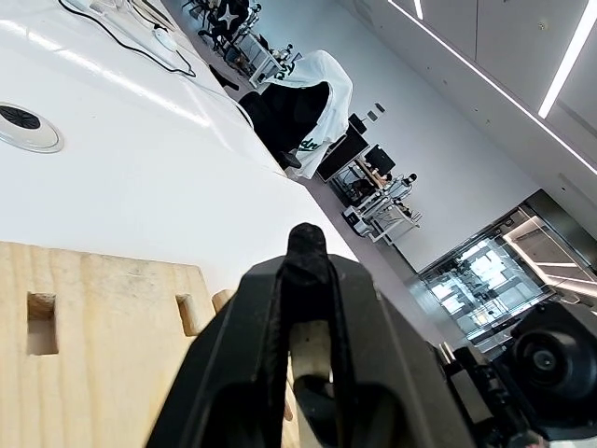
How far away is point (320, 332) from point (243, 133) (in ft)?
2.459

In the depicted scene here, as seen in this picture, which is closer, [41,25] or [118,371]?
[118,371]

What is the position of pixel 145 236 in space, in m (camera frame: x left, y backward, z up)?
(0.151, -0.269, 0.007)

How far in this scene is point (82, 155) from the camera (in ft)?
0.904

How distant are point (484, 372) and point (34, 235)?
299 mm

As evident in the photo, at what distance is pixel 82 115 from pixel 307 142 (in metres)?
1.418

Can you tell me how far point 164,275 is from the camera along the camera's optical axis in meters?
0.223

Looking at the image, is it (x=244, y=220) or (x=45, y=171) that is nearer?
(x=45, y=171)

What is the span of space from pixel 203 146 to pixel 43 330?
1.366 feet

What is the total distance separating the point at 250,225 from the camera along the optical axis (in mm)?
434

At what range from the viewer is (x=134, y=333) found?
0.583 ft

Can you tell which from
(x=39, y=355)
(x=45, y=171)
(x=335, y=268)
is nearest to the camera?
(x=335, y=268)

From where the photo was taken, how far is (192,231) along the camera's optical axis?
1.060 ft

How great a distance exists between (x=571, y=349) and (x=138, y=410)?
0.720 feet

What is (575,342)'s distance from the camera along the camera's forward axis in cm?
13.3

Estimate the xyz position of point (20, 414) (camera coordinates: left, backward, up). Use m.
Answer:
(0.122, -0.118, -0.074)

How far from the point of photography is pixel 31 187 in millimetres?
216

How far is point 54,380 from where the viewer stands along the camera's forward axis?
13.5cm

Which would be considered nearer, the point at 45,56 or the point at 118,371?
the point at 118,371

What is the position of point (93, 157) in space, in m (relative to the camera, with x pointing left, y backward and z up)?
(0.213, -0.286, 0.087)

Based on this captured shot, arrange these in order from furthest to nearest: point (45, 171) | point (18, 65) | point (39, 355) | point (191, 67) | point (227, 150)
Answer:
point (191, 67) → point (227, 150) → point (18, 65) → point (45, 171) → point (39, 355)

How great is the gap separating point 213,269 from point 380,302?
0.877 feet

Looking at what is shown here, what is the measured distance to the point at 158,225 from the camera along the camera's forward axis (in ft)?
0.951
